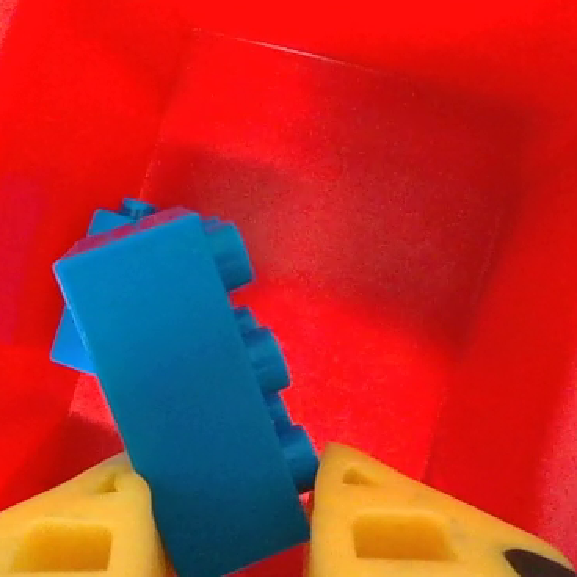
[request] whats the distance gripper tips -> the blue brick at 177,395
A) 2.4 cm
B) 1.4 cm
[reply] A
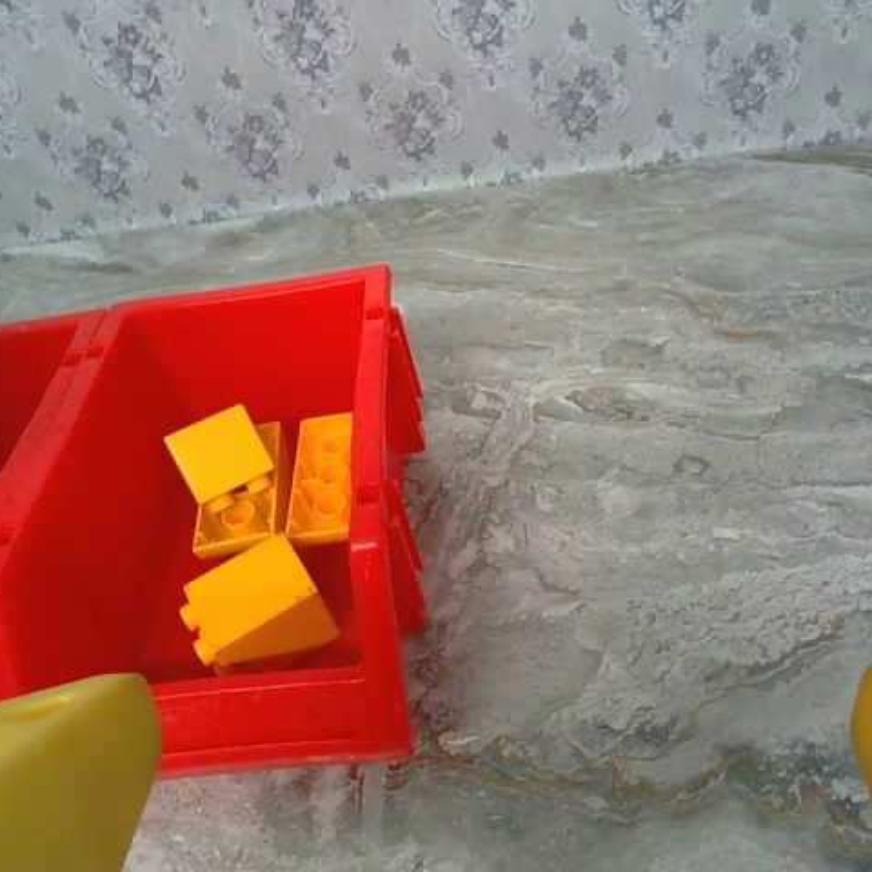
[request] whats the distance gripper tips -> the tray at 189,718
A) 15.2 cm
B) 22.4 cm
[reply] A
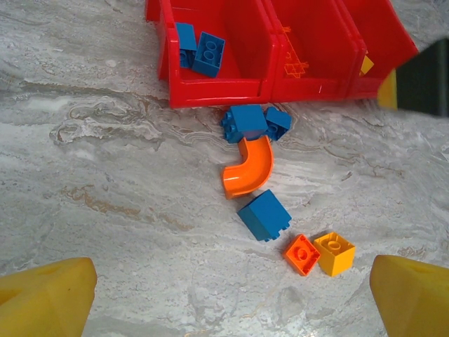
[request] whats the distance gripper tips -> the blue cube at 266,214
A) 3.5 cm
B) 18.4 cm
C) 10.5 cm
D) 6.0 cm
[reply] B
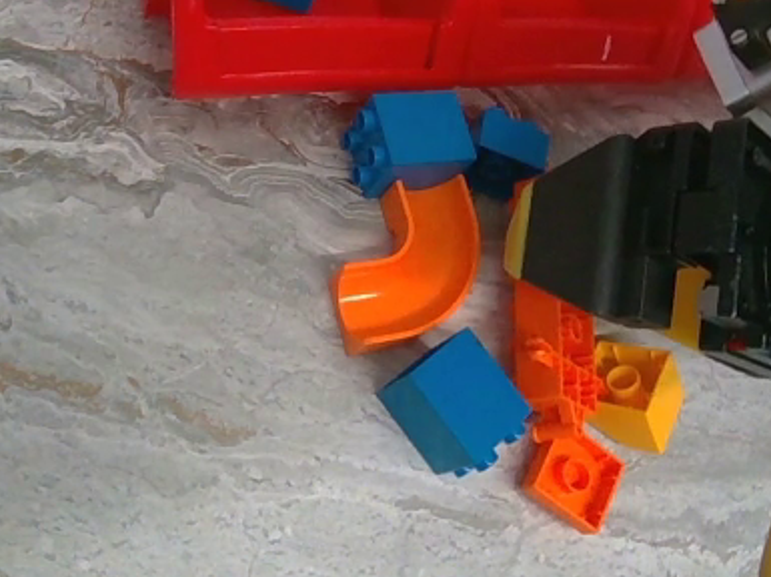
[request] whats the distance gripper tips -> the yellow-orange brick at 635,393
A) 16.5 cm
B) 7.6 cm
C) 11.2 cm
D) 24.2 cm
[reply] D
